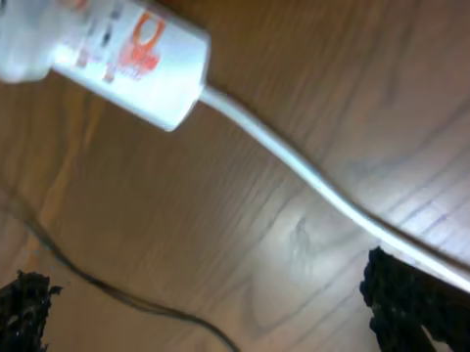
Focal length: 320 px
the socket at <109, 49> less than 20 inches from the end effector fingertips
Answer yes or no. Yes
